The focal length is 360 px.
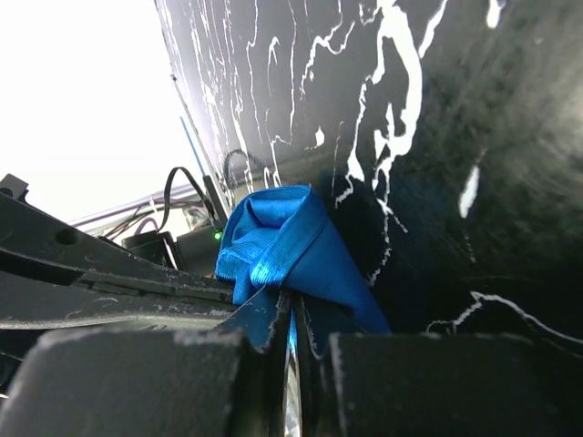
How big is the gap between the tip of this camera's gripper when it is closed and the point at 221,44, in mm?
128

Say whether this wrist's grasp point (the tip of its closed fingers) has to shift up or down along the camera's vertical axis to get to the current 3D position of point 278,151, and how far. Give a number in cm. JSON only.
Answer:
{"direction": "up", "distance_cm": 5.1}

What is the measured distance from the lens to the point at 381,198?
3.53 inches

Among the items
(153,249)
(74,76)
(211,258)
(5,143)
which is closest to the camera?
(153,249)

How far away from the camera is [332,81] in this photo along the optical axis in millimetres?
93

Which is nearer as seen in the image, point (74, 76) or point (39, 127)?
point (74, 76)

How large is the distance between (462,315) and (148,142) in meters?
0.70

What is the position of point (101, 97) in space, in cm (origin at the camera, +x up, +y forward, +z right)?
(20.0, 56.7, -31.0)

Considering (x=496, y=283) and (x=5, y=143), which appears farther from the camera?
(x=5, y=143)

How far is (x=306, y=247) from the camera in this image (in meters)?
0.10

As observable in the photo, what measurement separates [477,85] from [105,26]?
573mm

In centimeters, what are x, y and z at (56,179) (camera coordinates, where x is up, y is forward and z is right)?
(8.0, 66.2, -44.8)

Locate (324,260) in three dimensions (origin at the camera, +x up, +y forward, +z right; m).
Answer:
(-0.011, 0.105, 0.009)

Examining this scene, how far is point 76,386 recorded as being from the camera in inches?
1.21

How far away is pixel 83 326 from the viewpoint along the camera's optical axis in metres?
0.12

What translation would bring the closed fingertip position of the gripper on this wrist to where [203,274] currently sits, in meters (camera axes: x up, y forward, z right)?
(-0.047, 0.303, -0.114)

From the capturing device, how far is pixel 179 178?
2.569ft

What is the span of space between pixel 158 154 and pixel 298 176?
2.106ft

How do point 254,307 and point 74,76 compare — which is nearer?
point 254,307

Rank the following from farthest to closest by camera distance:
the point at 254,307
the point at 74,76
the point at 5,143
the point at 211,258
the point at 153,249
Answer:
the point at 5,143
the point at 74,76
the point at 211,258
the point at 153,249
the point at 254,307

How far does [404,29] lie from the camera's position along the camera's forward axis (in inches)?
2.47

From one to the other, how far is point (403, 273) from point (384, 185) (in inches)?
0.93

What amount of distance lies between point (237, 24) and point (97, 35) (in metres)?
0.45

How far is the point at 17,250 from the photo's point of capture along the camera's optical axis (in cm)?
12.9

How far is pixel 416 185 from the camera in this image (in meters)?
0.07

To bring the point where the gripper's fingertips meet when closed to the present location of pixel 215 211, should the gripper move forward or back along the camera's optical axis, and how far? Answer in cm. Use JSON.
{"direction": "forward", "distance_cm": 32.7}
